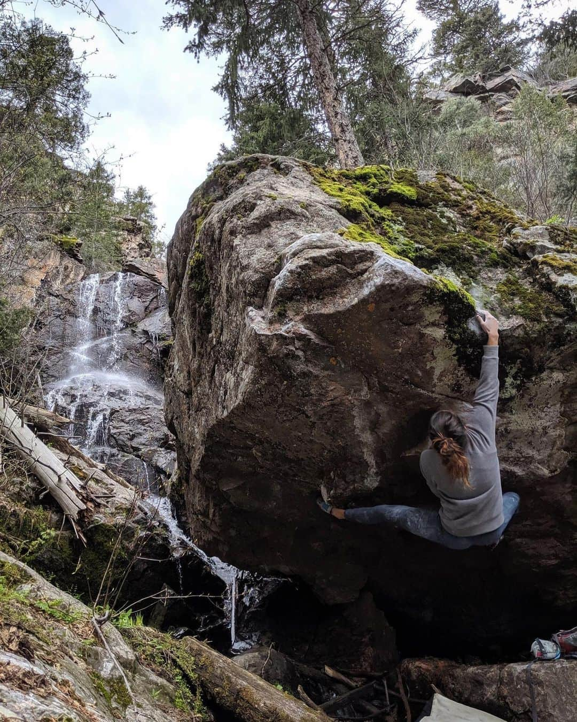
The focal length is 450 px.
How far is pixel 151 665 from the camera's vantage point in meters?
3.35

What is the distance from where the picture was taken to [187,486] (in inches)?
246

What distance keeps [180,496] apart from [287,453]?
3754mm

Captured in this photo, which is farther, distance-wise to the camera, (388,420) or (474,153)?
(474,153)

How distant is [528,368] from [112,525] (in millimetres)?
4704

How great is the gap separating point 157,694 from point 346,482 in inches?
86.3

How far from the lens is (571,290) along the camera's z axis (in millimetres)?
3617

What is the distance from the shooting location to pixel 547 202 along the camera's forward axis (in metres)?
11.9

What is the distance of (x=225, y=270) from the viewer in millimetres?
4375

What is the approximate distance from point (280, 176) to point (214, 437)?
9.39 ft

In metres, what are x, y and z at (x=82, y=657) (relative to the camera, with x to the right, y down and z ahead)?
(-1.25, 1.79, 2.75)

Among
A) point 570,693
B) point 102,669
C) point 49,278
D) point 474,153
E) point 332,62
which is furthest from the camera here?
point 49,278

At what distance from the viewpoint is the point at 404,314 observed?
3244mm

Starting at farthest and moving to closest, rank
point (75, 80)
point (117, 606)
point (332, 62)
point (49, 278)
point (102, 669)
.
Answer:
1. point (49, 278)
2. point (332, 62)
3. point (75, 80)
4. point (117, 606)
5. point (102, 669)

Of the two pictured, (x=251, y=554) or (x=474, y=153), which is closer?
(x=251, y=554)

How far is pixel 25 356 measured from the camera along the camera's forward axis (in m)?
6.95

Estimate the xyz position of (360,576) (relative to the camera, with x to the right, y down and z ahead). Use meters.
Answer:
(0.89, 2.67, 5.62)

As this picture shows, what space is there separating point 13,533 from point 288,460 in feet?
9.99

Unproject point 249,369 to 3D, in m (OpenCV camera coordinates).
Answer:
(-0.31, 0.07, 3.63)

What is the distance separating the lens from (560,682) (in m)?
3.68

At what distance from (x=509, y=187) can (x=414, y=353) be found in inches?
501

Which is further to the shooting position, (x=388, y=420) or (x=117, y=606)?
(x=117, y=606)

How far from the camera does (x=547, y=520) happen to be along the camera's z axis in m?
4.54
